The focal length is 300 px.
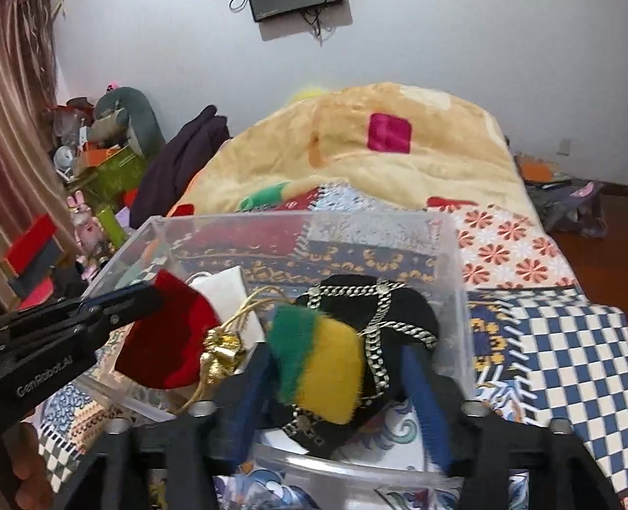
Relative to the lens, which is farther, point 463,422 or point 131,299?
point 131,299

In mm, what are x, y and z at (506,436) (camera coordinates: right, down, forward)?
(49, 45, 55)

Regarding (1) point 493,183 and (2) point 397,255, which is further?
(1) point 493,183

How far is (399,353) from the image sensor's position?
147 millimetres

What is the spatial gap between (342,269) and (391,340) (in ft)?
0.275

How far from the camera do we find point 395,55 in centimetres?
107.2

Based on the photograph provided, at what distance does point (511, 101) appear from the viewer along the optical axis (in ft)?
3.421

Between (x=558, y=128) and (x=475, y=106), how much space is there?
3.252 ft

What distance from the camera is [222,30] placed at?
110.4 cm

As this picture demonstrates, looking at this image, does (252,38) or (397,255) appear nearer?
(397,255)

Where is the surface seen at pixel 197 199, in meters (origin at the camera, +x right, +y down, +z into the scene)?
(-0.250, -0.121, 0.608)

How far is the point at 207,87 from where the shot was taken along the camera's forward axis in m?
1.320

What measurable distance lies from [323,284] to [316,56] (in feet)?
4.298

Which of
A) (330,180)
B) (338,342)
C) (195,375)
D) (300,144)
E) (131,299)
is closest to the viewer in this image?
(338,342)

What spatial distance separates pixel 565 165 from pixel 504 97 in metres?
0.519

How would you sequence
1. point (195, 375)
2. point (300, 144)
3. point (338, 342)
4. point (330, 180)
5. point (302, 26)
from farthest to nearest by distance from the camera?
point (302, 26) → point (300, 144) → point (330, 180) → point (195, 375) → point (338, 342)

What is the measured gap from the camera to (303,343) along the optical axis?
0.110 m

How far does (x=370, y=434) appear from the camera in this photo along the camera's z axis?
0.150m

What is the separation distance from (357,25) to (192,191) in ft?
3.360

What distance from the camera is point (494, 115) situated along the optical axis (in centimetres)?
111.6

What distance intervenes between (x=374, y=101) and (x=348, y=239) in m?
0.468

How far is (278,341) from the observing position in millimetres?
111

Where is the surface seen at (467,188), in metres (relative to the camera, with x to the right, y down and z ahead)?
(0.249, -0.115, 0.444)
